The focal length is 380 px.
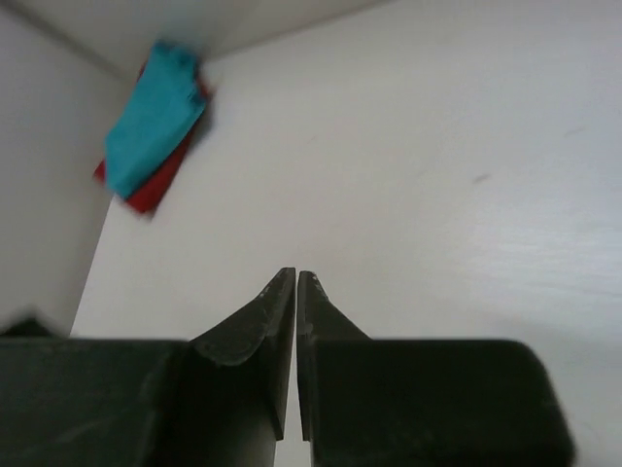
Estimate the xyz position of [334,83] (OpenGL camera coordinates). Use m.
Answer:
(0.029, 0.190, -0.462)

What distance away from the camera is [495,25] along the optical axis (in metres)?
0.352

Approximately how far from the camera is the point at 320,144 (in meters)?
0.452

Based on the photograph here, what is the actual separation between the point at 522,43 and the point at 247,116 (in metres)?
0.358

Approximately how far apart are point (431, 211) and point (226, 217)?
0.948 ft

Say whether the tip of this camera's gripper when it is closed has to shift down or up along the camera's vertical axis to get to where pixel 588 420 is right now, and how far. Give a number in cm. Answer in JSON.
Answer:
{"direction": "down", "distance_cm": 10.1}

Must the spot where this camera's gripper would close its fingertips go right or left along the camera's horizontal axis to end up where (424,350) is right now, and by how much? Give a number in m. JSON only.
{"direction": "right", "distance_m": 0.016}

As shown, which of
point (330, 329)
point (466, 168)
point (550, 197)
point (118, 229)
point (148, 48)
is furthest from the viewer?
point (118, 229)

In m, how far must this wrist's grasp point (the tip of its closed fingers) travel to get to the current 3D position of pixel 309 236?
0.277

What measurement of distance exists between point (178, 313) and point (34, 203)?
0.383 m

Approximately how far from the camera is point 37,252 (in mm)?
693

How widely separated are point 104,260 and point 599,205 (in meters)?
0.756

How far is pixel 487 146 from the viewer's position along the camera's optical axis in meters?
0.329

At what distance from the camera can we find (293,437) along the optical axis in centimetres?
6.9

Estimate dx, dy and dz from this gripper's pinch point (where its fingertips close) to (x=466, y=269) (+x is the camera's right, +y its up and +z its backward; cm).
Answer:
(13.5, -0.8, -16.5)

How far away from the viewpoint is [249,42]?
561 millimetres

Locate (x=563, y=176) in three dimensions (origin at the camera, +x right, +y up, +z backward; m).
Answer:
(0.192, 0.048, -0.288)

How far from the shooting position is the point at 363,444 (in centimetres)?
2.9

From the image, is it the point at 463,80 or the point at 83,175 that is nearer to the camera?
the point at 463,80

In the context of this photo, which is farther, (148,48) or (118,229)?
(118,229)

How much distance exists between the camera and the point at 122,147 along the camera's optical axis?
62.0 cm

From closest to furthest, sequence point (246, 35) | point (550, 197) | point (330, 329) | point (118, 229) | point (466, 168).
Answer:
point (330, 329), point (550, 197), point (466, 168), point (246, 35), point (118, 229)

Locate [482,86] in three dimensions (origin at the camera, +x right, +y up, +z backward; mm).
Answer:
(157, 140, -345)

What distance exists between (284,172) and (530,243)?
28.9 cm

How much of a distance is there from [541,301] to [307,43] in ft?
1.388

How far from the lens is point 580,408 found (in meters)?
0.247

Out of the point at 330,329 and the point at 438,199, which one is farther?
the point at 438,199
